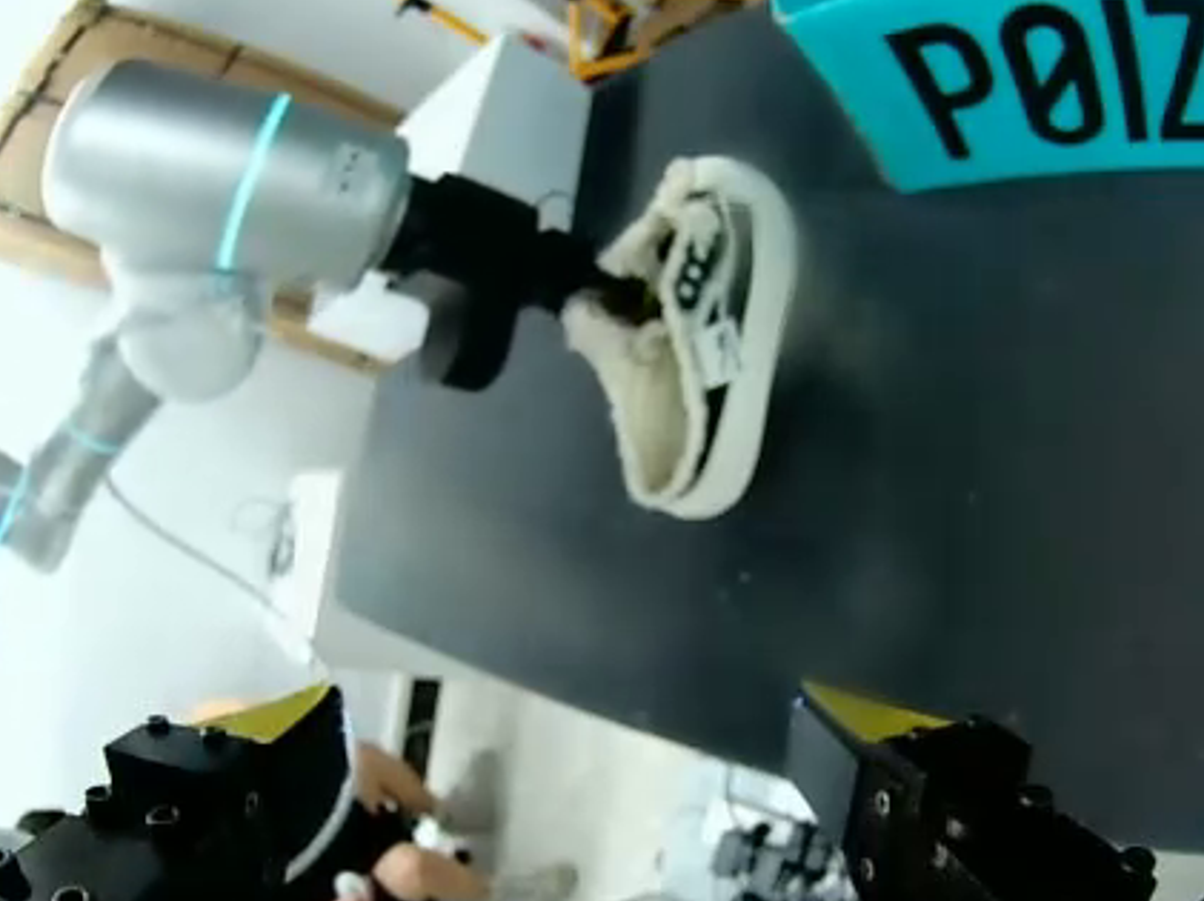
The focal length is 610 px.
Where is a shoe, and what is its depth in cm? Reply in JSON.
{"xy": [687, 376], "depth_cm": 33.3}
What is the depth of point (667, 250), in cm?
37.9
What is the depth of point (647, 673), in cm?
38.7
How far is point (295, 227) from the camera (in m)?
0.25
